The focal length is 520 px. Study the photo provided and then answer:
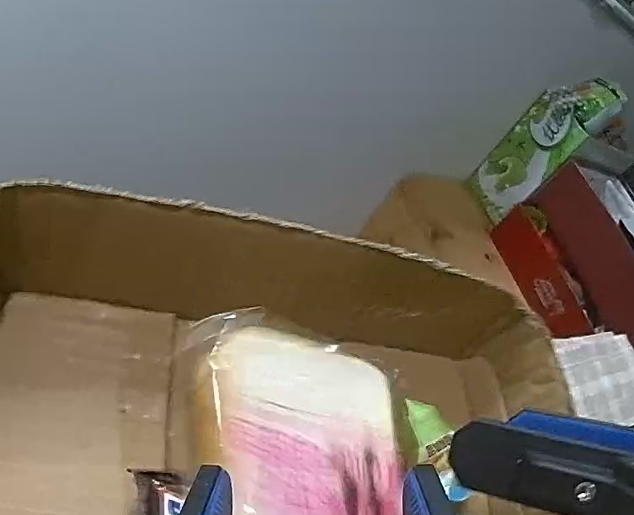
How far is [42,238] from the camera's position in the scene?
0.180 meters

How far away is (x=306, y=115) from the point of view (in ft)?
2.185

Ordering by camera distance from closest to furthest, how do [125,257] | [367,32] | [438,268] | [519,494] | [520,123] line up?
[519,494]
[125,257]
[438,268]
[367,32]
[520,123]

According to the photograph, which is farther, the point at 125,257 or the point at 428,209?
the point at 428,209

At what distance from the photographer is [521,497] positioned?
0.105 m

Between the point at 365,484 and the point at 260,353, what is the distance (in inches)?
2.21

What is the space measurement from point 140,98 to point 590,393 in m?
0.534

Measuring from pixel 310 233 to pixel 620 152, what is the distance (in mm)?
787

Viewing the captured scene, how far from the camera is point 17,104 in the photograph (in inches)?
19.10

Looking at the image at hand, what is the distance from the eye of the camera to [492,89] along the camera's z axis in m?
0.725

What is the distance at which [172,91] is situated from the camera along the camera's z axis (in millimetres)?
560

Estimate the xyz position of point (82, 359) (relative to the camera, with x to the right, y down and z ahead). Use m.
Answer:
(-0.095, 0.038, 0.192)

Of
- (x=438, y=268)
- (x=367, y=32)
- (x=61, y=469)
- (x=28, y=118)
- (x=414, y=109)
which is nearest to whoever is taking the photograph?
(x=61, y=469)

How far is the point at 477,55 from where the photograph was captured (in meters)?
0.659

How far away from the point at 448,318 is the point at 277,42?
42.5 cm

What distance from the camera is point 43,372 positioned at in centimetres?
18.1

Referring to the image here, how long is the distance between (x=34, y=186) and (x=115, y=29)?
1.265 feet

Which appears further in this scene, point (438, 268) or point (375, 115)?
point (375, 115)

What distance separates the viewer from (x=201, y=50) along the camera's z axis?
1.739 feet

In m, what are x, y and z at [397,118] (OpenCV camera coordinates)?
(0.114, -0.202, 0.722)

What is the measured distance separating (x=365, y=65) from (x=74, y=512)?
0.592m

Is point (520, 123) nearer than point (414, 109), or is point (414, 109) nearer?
point (414, 109)

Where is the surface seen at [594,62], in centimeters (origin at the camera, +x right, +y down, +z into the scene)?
(44.1, -33.5, 71.8)
